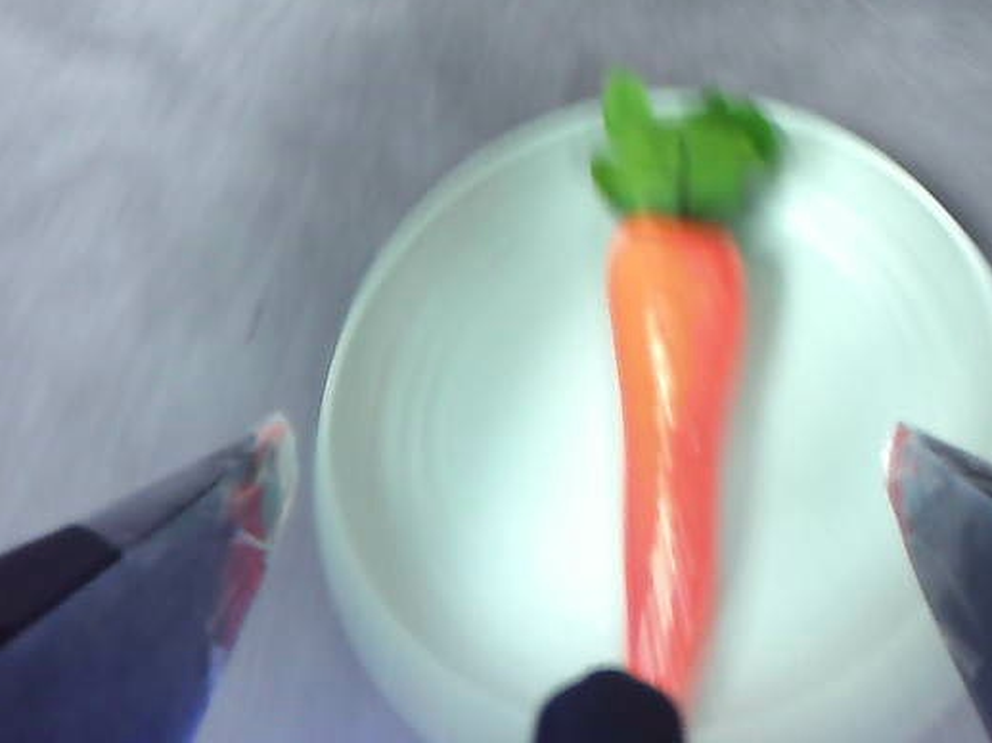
If the right half of the photo were blacked out, could you still see the carrot at (680, 177)?
no
In an unaltered print of this photo, which half, left or right, should you tell a friend to check for the carrot at (680, 177)?
right
